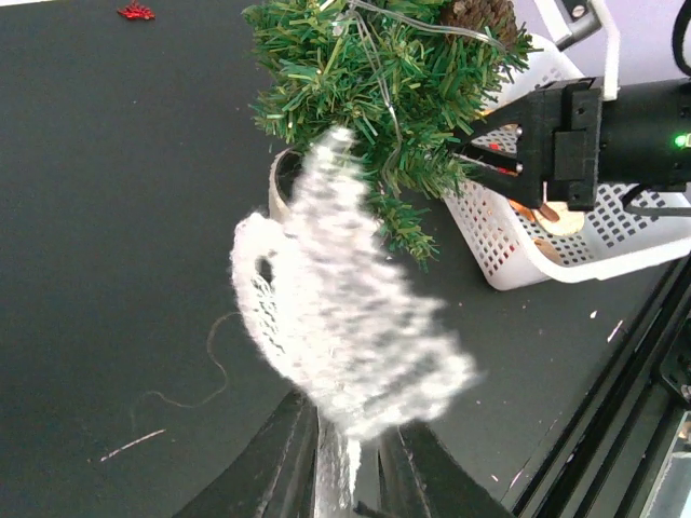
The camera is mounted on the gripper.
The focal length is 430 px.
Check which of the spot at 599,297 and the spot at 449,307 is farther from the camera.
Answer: spot at 599,297
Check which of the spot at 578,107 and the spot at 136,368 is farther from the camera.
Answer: spot at 136,368
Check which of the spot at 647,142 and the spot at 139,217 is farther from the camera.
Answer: spot at 139,217
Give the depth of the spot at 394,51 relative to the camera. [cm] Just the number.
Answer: 20.9
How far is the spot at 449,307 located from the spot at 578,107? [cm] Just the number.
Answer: 25.0
